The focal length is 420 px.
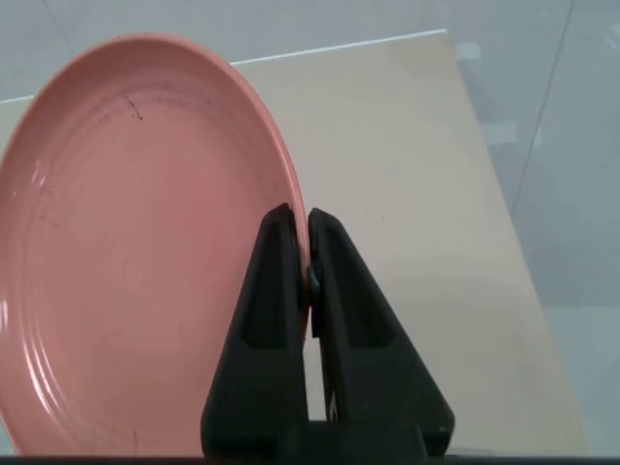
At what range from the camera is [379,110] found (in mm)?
543

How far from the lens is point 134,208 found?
0.511ft

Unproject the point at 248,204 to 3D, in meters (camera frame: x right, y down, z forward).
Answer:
(-0.020, -0.009, 0.135)

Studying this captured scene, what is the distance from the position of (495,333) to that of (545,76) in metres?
0.559

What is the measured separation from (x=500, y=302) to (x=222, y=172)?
0.272 m

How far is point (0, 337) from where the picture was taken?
0.531ft

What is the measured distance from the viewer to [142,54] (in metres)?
0.139

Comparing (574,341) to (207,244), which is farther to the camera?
(574,341)

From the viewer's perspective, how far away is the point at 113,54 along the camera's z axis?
141 millimetres

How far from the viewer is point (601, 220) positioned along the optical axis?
931 mm

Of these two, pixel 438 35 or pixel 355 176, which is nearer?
pixel 355 176

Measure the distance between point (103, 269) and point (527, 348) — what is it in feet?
0.933

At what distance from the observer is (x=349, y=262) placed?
0.322 feet

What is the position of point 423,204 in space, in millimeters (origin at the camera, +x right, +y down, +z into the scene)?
(108, -27, 419)

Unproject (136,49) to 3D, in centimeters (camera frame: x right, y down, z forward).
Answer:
(-5.9, -6.3, 13.8)

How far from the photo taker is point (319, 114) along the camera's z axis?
0.558 meters

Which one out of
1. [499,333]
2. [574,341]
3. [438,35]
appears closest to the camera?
[499,333]

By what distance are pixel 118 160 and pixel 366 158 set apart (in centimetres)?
35.7

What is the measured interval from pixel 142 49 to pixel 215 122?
0.115 feet

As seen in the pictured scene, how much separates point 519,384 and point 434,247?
0.423ft

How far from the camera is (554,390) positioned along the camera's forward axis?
0.937 ft

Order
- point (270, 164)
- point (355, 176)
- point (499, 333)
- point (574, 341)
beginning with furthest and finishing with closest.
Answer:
point (574, 341) > point (355, 176) > point (499, 333) > point (270, 164)
